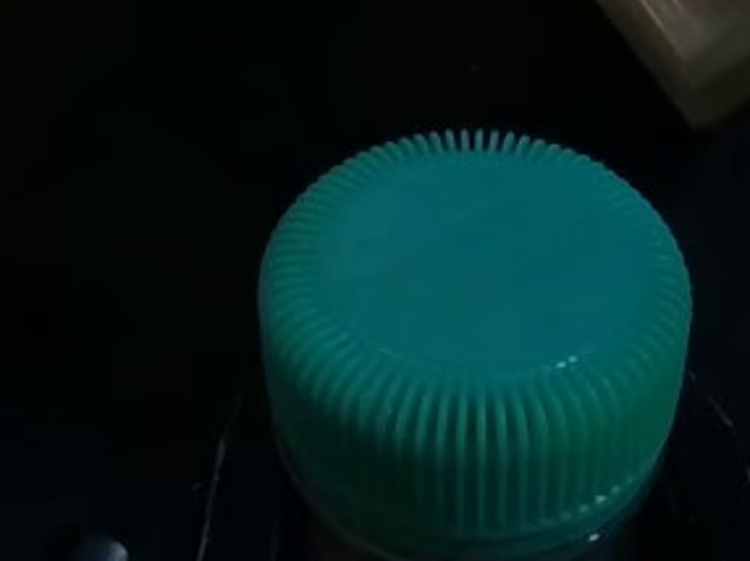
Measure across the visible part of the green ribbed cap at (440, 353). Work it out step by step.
True size ≈ 2.7 cm
Endpoints: (266, 353), (683, 353)
Size in pixels = 683 − 266 = 417 px
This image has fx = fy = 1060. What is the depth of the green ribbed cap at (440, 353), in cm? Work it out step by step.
Depth = focal length × true size / size in pixels = 1060 × 2.7 / 417 = 6.9 cm
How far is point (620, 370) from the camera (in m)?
0.066
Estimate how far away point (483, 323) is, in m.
0.068
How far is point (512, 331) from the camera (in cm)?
6.7
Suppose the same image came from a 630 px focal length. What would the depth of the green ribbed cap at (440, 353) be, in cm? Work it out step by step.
Depth = focal length × true size / size in pixels = 630 × 2.7 / 417 = 4.1 cm
